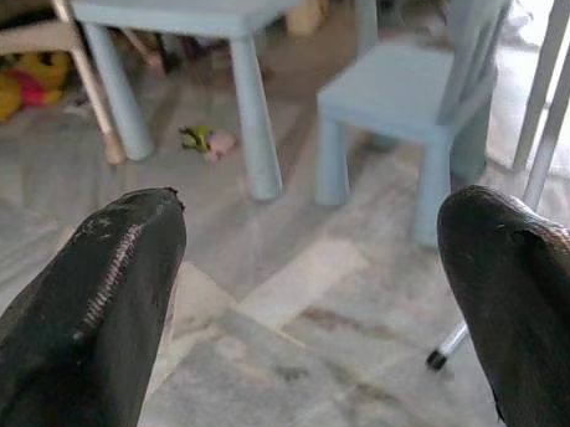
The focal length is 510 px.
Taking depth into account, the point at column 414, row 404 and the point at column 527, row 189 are 15.6 inches apart.
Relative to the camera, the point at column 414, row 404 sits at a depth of 33.2 inches.
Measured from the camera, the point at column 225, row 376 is 35.7 inches away.
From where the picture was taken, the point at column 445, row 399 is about 33.1 inches away.
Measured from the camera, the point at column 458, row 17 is 29.9 inches away.
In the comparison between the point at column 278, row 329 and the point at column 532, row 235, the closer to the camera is the point at column 532, row 235.
